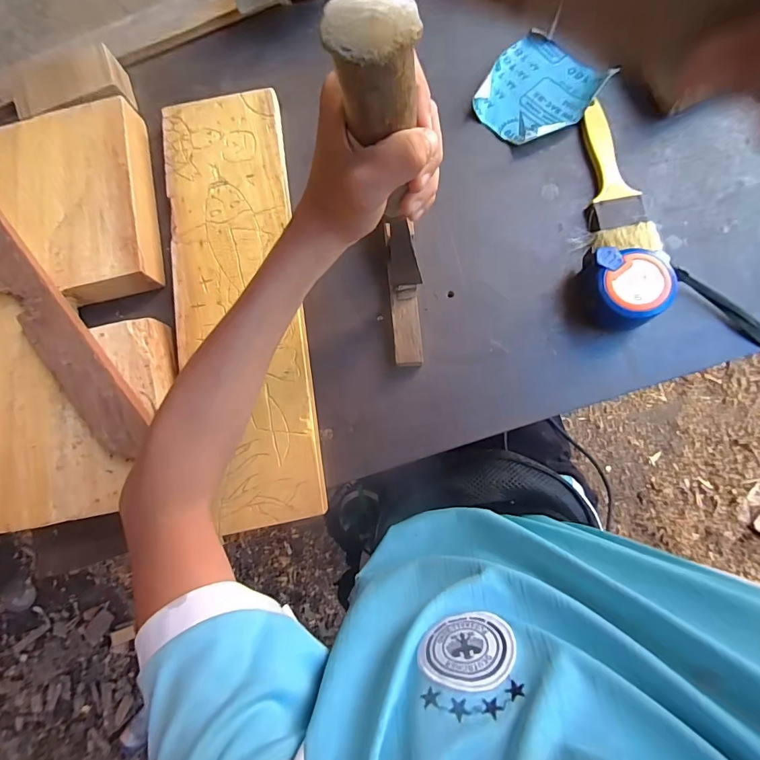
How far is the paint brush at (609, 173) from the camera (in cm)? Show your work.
Edge pixels: (593, 101), (661, 253)
True size across the view ≈ 15.1 cm
Size in pixels = √((661 - 593)² + (253 - 101)²) = 167 px
Focal length ≈ 420 px
Distance from the camera = focal length · true size / size in pixels = 420 · 15.1 / 167 = 38.0 cm
